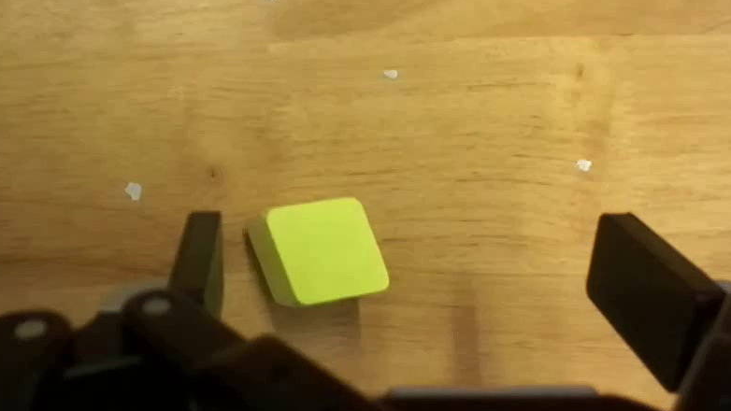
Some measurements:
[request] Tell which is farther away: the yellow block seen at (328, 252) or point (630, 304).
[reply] the yellow block seen at (328, 252)
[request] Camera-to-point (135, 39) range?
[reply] 22.1 cm
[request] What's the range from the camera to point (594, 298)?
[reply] 16.9 cm
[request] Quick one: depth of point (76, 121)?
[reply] 21.0 cm
